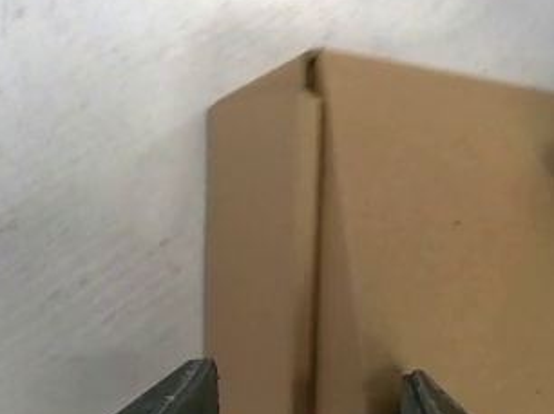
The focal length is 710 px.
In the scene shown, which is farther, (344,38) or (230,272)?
(344,38)

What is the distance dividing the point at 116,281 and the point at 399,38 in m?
0.119

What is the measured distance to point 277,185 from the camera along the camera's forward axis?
16.3 cm

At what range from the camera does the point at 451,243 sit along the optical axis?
0.160 meters

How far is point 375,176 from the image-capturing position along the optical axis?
0.155 meters

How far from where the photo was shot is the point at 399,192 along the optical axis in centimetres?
15.7

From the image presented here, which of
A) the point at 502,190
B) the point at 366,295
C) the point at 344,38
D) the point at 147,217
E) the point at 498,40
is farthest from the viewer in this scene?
the point at 498,40

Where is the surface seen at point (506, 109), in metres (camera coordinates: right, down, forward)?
(0.056, -0.024, 0.174)

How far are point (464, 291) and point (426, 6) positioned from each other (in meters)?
0.119

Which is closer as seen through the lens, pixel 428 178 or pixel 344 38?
pixel 428 178

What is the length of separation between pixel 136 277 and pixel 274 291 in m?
0.049

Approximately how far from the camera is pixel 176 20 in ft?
0.655

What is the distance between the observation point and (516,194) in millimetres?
171

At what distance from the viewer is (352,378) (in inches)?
5.77

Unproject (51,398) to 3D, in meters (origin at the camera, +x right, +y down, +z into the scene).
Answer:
(-0.058, 0.050, 0.184)

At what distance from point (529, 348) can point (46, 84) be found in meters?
0.134

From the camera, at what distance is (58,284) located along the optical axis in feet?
0.607

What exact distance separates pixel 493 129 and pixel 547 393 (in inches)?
2.59

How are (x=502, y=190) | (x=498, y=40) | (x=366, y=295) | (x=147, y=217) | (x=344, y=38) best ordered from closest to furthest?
(x=366, y=295), (x=502, y=190), (x=147, y=217), (x=344, y=38), (x=498, y=40)

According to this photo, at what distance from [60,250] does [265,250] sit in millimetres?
55

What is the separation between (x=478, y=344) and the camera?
15.9cm

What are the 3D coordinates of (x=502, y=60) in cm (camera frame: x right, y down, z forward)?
(8.2, -5.2, 26.0)

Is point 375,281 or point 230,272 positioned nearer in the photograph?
point 375,281
